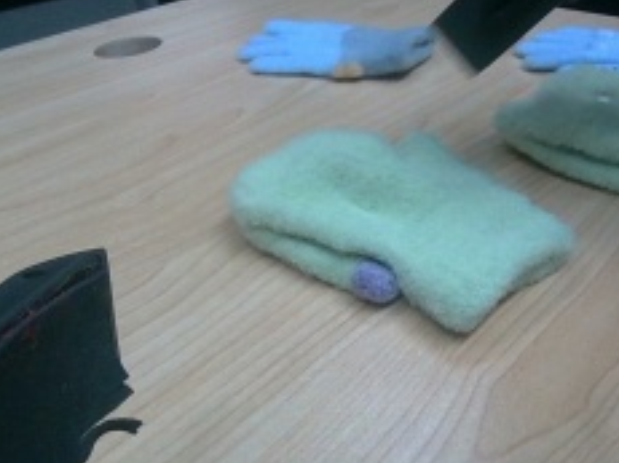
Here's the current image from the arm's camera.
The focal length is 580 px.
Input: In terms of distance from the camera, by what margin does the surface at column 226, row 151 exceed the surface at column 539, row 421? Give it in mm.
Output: 145
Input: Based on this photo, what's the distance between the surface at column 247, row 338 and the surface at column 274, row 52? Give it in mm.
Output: 255
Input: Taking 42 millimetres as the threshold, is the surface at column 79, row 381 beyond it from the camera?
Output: Yes.
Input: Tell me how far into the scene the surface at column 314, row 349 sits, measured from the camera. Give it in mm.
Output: 175
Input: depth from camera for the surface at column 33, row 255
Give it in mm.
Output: 231
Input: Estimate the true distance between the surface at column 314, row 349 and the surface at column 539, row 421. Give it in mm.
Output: 67
